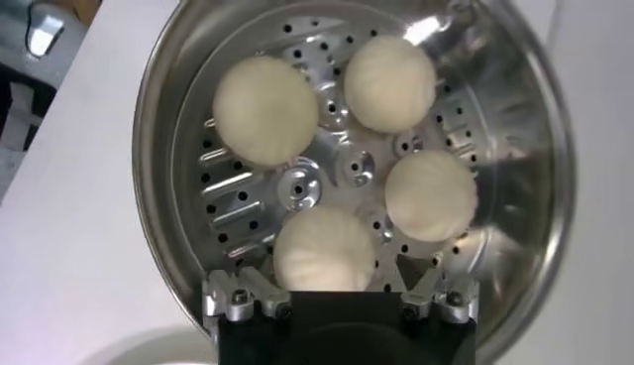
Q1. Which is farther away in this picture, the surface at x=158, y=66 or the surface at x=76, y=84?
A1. Checking the surface at x=158, y=66 against the surface at x=76, y=84, the farther from the camera turns out to be the surface at x=76, y=84.

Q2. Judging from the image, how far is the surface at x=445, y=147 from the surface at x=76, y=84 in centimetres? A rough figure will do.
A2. Taking depth into account, the surface at x=445, y=147 and the surface at x=76, y=84 are 39 cm apart.

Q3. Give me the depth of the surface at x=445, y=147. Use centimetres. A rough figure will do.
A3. Measured from the camera, the surface at x=445, y=147 is 29 cm away.

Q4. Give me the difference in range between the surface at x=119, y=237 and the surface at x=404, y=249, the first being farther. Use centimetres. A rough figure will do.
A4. The depth of the surface at x=119, y=237 exceeds that of the surface at x=404, y=249 by 7 cm.

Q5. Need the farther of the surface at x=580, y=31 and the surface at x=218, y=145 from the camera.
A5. Between the surface at x=580, y=31 and the surface at x=218, y=145, the more distant from the lens is the surface at x=580, y=31.

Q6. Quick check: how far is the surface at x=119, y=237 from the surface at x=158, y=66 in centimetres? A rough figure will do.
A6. Going straight from the surface at x=119, y=237 to the surface at x=158, y=66 covers 25 cm.

